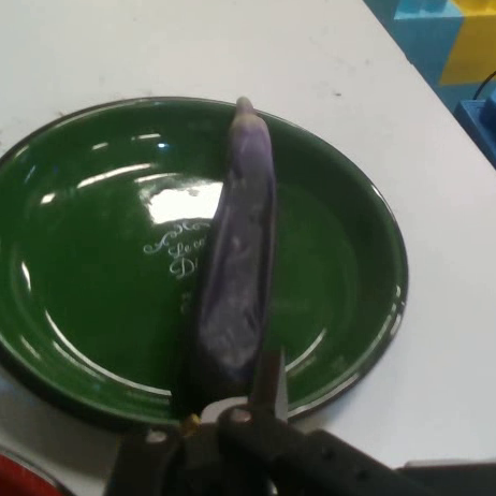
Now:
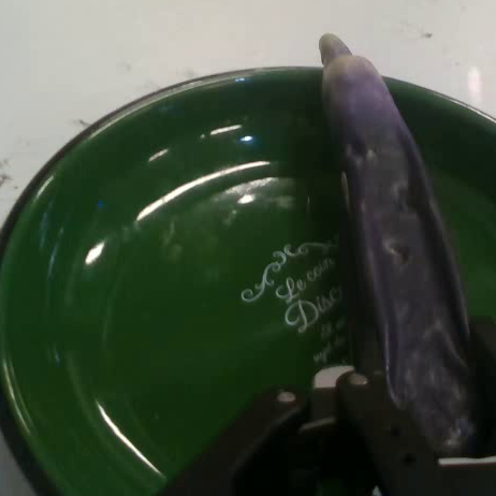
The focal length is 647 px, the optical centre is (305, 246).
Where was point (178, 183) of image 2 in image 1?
[117, 166]
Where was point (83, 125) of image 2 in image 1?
[58, 114]
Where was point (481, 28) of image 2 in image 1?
[381, 96]
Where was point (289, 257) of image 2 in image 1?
[184, 229]
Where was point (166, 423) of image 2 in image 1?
[71, 315]
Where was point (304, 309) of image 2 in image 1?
[184, 264]
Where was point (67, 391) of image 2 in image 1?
[9, 281]
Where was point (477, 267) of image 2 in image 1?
[313, 258]
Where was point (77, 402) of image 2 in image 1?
[14, 289]
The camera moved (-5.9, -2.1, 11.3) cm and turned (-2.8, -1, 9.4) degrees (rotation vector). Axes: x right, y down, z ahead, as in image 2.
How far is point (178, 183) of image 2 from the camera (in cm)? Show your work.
Match in image 1: (117, 166)
Lens distortion: small
Corrected for the turn = (117, 166) rotated by (2.8, 1, -9.4) degrees = (115, 165)
Disparity in x = 115 - 178 = -63 px
Pixels from centre = 115 - 305 = -190 px
Depth = (focal length · move right - pixels from centre · move ahead) / disparity = (647 · (-5.9) - (-190) · 11.3) / (-63) = (-3817.3 - (-2147)) / (-63) = -1670.3 / (-63) = 26.5 cm
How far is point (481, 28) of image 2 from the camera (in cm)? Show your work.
Match in image 1: (381, 96)
Lens distortion: small
Corrected for the turn = (381, 96) rotated by (2.8, 1, -9.4) degrees = (365, 51)
Disparity in x = 365 - 481 = -116 px
Pixels from centre = 365 - 305 = 60 px
Depth = (focal length · move right - pixels from centre · move ahead) / disparity = (647 · (-5.9) - 60 · 11.3) / (-116) = (-3817.3 - 678) / (-116) = -4495.3 / (-116) = 38.8 cm
